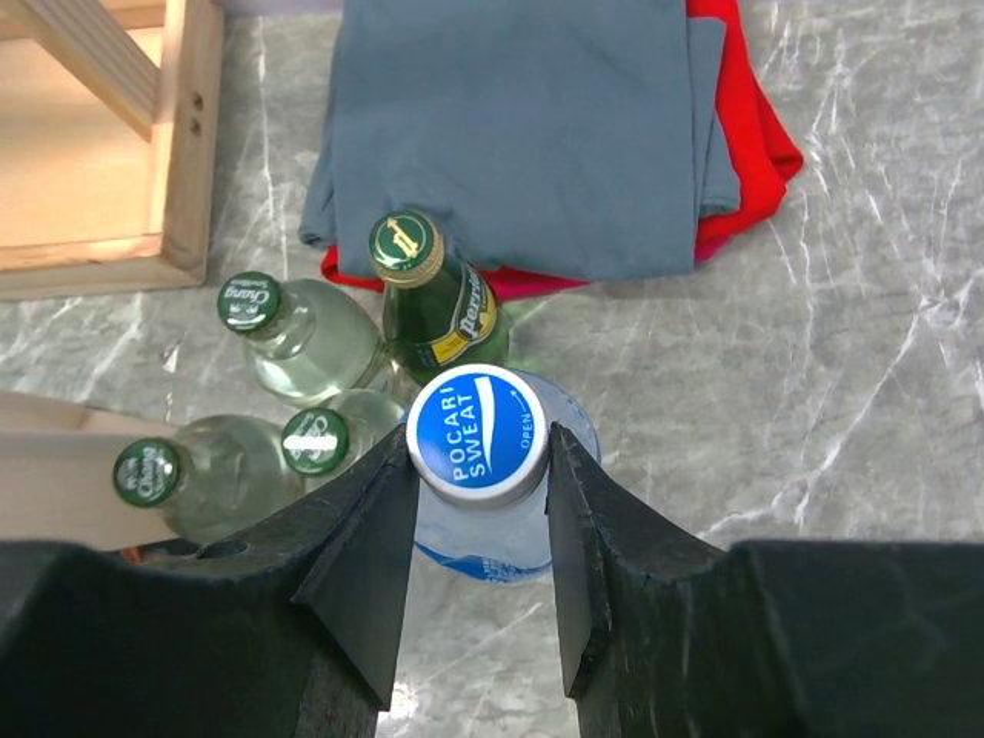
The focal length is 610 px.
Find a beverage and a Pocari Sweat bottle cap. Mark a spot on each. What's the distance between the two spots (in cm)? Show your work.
Beverage: at (312, 345), depth ~ 27.7 cm
Pocari Sweat bottle cap: at (477, 422), depth ~ 12.7 cm
Offset in the image plane ~ 8.4 cm
Depth offset = 27.7 - 12.7 = 15.0 cm
Straight-line distance = sqrt(offset in the image plane**2 + depth offset**2) = sqrt(8.4**2 + 15.0**2) = 17.2 cm
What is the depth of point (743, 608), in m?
0.03
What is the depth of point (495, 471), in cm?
12.4
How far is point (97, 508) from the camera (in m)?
0.27
